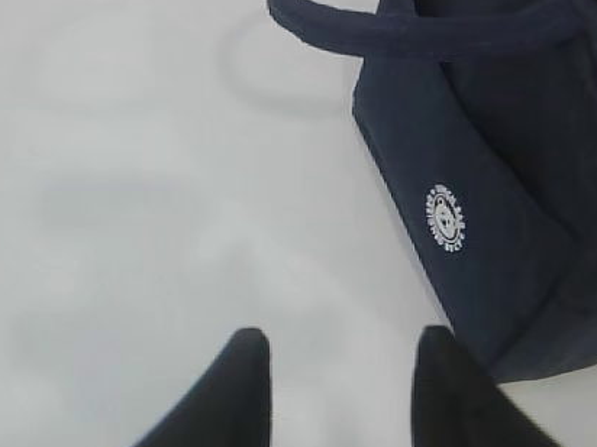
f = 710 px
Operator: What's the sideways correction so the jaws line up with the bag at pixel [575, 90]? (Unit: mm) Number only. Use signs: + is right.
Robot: 87
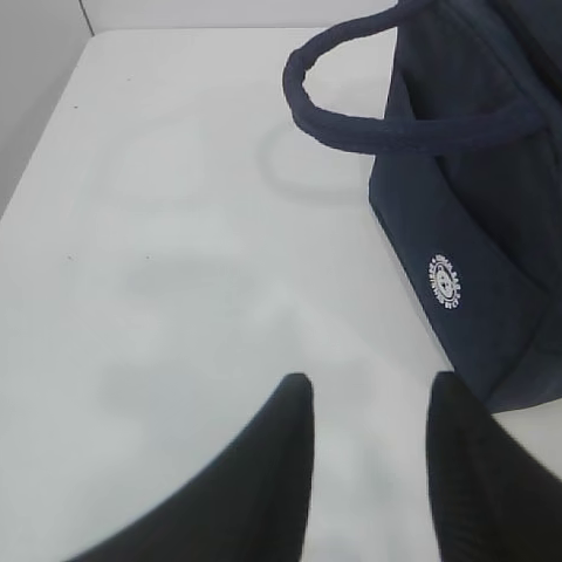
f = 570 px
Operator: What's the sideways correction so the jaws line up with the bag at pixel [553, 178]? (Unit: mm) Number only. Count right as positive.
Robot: 84
